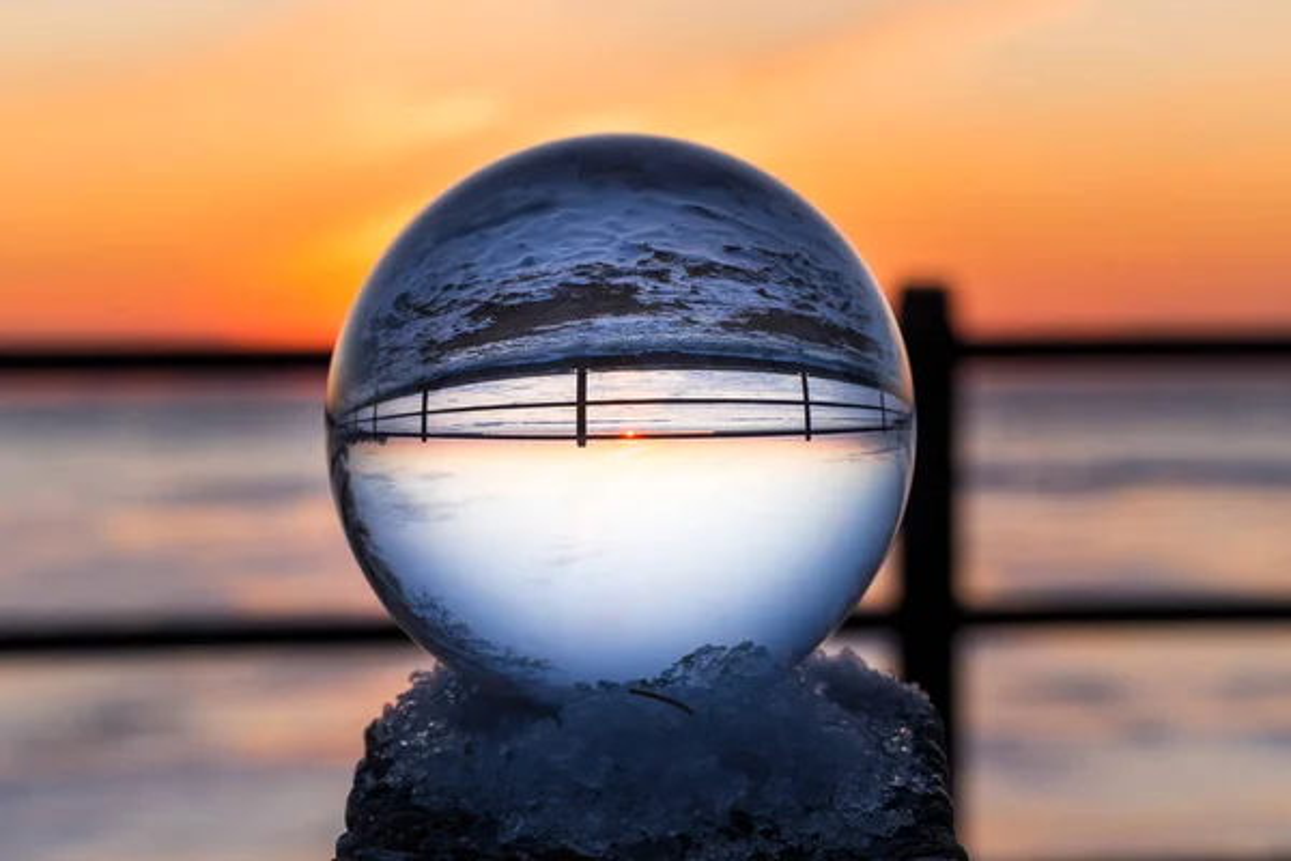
Query: The glass sphere @ (620, 416) less wide than 3.9 cm?
Result: Nope.
Query: Quick one: depth of the glass sphere @ (620, 416) (centimetres)?
Result: Roughly 31.5 cm.
